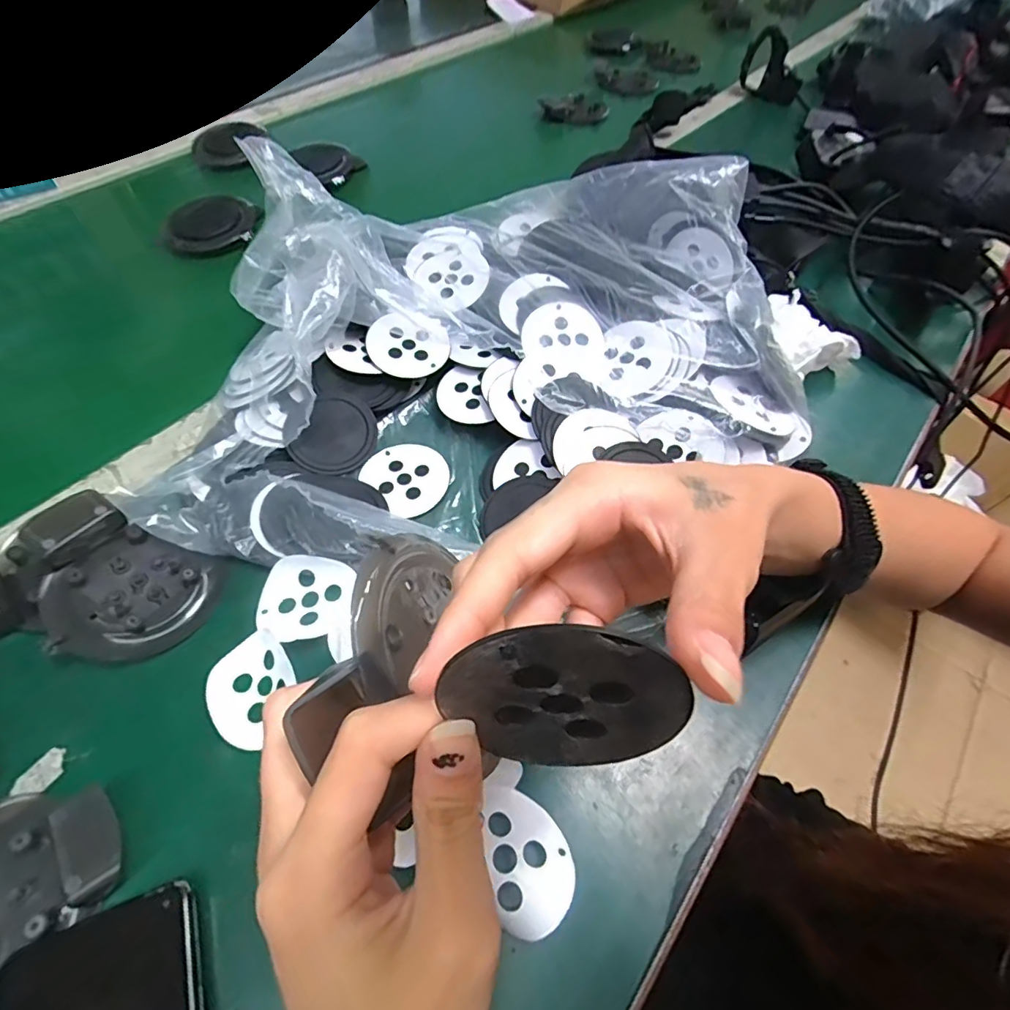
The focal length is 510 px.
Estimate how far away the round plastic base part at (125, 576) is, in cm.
28.7
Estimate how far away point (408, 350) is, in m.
0.384
